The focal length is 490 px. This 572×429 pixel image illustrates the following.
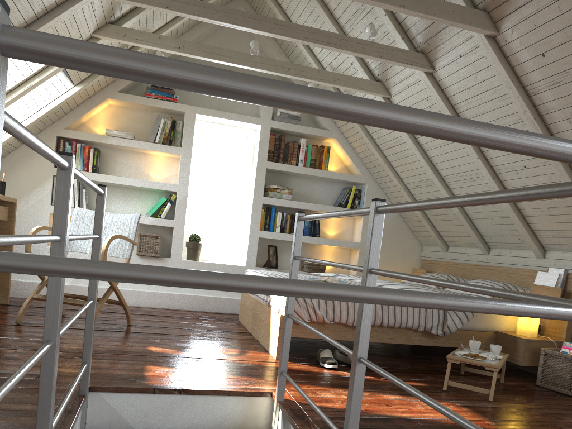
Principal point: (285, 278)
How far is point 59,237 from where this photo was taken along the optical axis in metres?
1.12

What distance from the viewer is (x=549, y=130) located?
270 cm

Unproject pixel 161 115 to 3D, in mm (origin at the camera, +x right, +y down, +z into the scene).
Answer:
(-1155, -1502, 4543)

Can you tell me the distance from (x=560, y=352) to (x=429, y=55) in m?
1.97

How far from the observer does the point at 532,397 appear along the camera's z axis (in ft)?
8.82

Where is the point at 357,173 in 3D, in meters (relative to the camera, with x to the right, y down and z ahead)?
(0.72, -1.05, 4.93)

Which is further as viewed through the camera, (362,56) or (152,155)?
(152,155)

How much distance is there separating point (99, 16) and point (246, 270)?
83.0 inches

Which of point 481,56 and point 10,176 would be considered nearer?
point 481,56

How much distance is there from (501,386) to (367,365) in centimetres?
191

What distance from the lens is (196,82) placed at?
406 millimetres

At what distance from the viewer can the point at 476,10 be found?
247 cm

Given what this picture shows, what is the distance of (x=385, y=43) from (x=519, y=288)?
1910 mm

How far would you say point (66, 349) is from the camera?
102 inches

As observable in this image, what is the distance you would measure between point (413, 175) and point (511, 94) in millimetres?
1561

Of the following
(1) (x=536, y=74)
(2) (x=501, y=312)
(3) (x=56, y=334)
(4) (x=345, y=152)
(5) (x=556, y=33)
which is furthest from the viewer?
(4) (x=345, y=152)

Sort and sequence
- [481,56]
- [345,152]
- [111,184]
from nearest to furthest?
[481,56] → [111,184] → [345,152]

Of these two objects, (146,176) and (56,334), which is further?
(146,176)

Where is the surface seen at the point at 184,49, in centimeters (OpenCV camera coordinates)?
(-68, -153, 328)

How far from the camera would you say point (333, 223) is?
16.6 ft

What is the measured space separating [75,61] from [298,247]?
1732 mm

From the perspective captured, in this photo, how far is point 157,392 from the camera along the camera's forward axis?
6.94 feet

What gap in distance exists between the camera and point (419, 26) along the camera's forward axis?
9.64 feet
